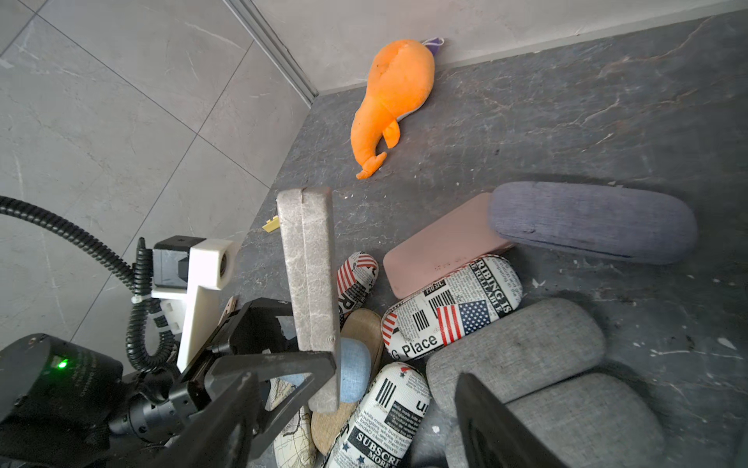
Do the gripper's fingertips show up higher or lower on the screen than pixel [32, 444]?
Higher.
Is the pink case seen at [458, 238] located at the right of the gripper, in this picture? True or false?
True.
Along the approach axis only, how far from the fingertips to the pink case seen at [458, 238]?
Roughly 220 mm.
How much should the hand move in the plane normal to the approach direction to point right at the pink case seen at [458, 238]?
Right: 117 mm, then down: 57 mm.
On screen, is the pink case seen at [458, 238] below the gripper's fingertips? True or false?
False.
